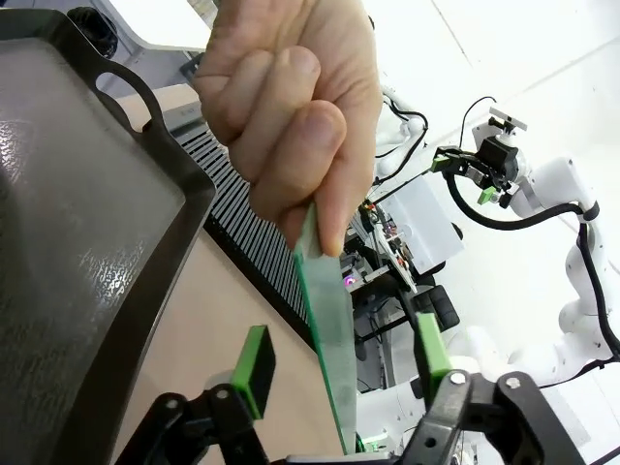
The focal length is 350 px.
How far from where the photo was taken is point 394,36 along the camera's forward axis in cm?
332.7

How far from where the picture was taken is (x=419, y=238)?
7.956 feet

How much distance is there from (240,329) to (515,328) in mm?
3435

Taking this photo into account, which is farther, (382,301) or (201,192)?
(382,301)

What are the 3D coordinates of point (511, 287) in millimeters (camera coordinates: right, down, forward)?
(2132, 524, 3280)

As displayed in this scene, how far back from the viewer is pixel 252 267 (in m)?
0.490

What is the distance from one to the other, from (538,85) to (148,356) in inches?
182.73

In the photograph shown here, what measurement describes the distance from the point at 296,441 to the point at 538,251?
3.861 metres

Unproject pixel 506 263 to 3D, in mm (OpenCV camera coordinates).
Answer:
(2165, 291, 3475)

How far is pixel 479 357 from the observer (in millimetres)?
679

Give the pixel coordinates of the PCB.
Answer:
(325, 320)

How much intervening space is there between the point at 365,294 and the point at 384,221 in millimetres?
842

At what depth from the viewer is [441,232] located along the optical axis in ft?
7.761

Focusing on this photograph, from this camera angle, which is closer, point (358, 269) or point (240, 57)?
point (240, 57)

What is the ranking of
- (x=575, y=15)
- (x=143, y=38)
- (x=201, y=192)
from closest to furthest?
(x=201, y=192) < (x=143, y=38) < (x=575, y=15)

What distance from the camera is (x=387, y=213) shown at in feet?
8.415

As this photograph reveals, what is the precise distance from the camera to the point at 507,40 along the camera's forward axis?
315.0 centimetres

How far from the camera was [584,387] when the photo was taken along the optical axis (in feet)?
6.199
